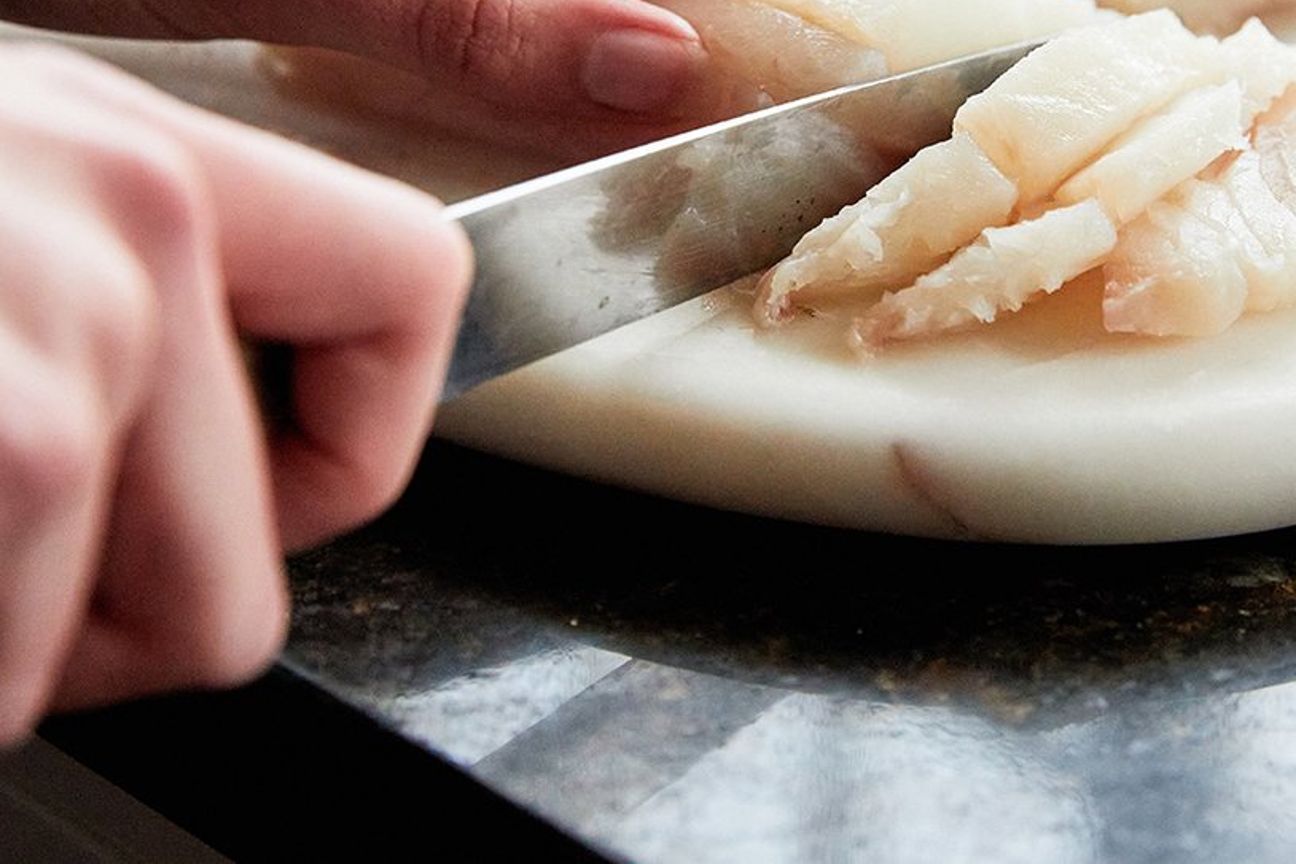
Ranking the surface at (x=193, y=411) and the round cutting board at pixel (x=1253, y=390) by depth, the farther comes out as the round cutting board at pixel (x=1253, y=390).
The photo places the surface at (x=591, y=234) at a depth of 449 mm.
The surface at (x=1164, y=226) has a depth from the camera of 483 mm.
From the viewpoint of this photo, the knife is 470 mm away.
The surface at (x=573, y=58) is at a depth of 497 mm.
